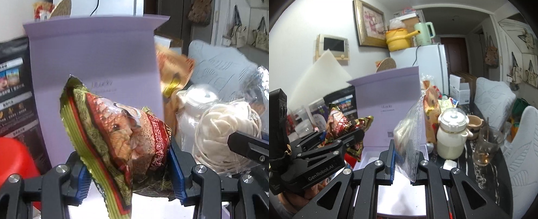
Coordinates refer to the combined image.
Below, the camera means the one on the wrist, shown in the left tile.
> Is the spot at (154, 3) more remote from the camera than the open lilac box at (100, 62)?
yes
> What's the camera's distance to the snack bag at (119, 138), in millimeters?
About 80 mm.
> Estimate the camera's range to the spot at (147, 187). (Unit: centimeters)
9.5 cm from the camera.
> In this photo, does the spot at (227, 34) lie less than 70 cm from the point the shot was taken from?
no
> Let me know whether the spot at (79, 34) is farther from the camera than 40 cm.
no
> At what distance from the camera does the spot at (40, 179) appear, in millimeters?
Roughly 71 mm.
